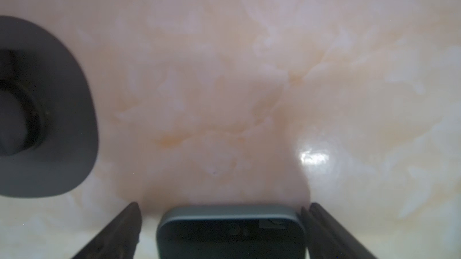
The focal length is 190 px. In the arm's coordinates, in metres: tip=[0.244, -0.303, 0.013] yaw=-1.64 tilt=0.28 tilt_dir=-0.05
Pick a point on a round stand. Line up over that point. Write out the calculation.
Round stand: pixel (59, 170)
Where the gripper would land: (220, 215)
Error right in the picture ≈ -0.082 m
Error up in the picture ≈ 0.019 m
Picture right, in the arm's axes = (cos(yaw), sin(yaw)) = (cos(-1.64), sin(-1.64)) = (-0.069, -0.998)
Picture up, in the arm's axes = (-sin(yaw), cos(yaw)) = (0.998, -0.069)
Move = error right * picture right + error up * picture up = -0.082 * (-0.069, -0.998) + 0.019 * (0.998, -0.069) = (0.025, 0.081) m
Target = tip + move = (0.244, -0.303) + (0.025, 0.081) = (0.269, -0.222) m
Length of the move = sqrt(0.025^2 + 0.081^2) = 0.085 m
Lined up already (within 0.02 m)? 0.085 >= 0.02, so no
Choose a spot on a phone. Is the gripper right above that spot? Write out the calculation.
Phone: pixel (230, 242)
Where the gripper would land: (220, 215)
Error right in the picture ≈ 0.005 m
Error up in the picture ≈ -0.011 m
Picture right, in the arm's axes = (cos(yaw), sin(yaw)) = (cos(-1.64), sin(-1.64)) = (-0.069, -0.998)
Picture up, in the arm's axes = (-sin(yaw), cos(yaw)) = (0.998, -0.069)
Move = error right * picture right + error up * picture up = 0.005 * (-0.069, -0.998) + (-0.011) * (0.998, -0.069) = (-0.011, -0.004) m
Target = tip + move = (0.244, -0.303) + (-0.011, -0.004) = (0.233, -0.307) m
Length of the move = sqrt((-0.011)^2 + (-0.004)^2) = 0.012 m
Lined up (within 0.02 m)? 0.012 < 0.02, so yes
